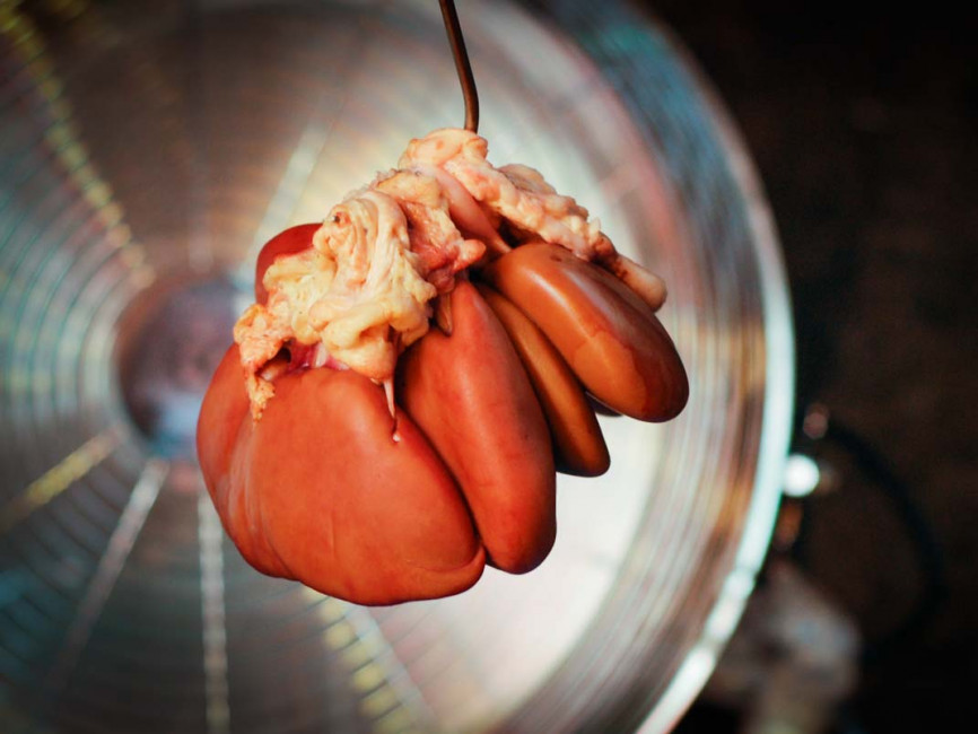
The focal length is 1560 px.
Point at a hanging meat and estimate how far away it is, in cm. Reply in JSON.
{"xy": [428, 379], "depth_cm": 64.9}
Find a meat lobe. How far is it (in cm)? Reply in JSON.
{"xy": [485, 429], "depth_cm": 64.3}
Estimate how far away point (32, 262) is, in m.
0.831
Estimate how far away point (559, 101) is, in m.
0.871
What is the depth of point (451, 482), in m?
0.654
